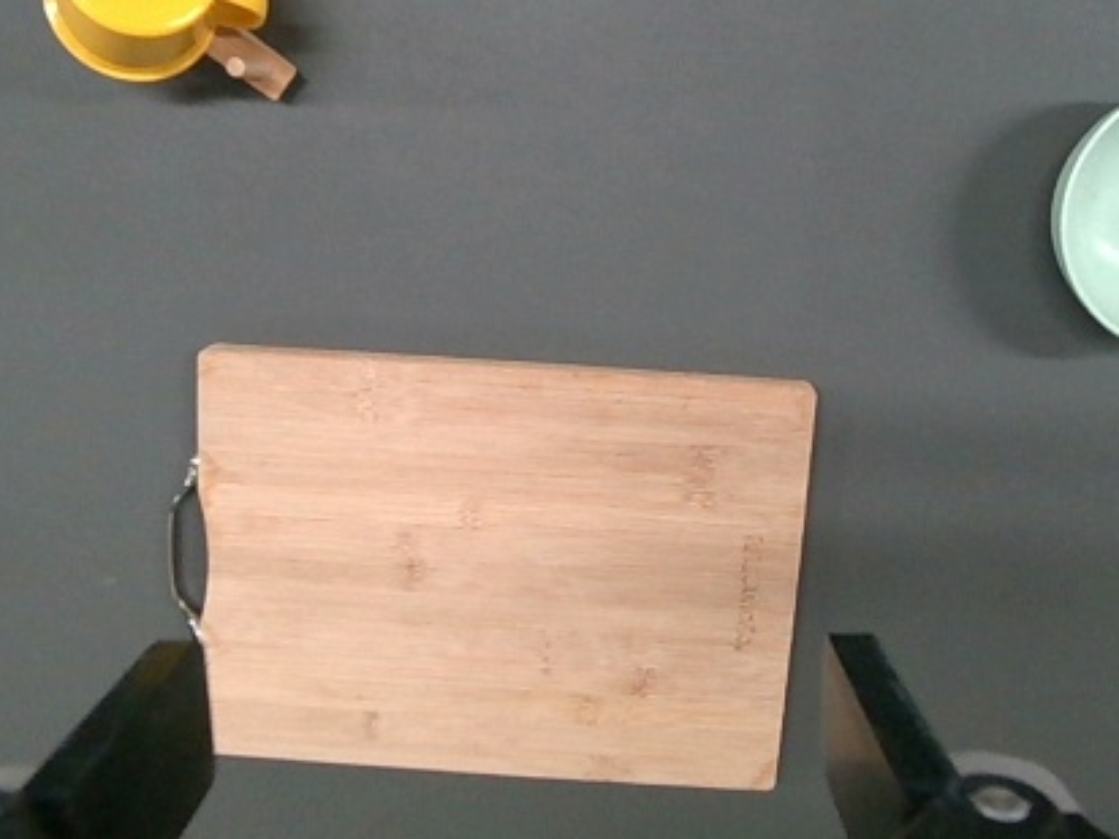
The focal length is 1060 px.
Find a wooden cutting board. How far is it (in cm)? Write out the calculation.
Position in the image: (503, 568)
Opposite edges: (206, 550), (797, 586)
Apparent size = √((797 - 206)² + (586 - 550)²) = 592 px
True size ≈ 32.6 cm
Distance = focal length · true size / apparent size = 1060 · 32.6 / 592 = 58.4 cm
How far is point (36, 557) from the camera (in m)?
0.59
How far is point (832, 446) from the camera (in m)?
0.58
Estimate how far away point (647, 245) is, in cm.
56.0
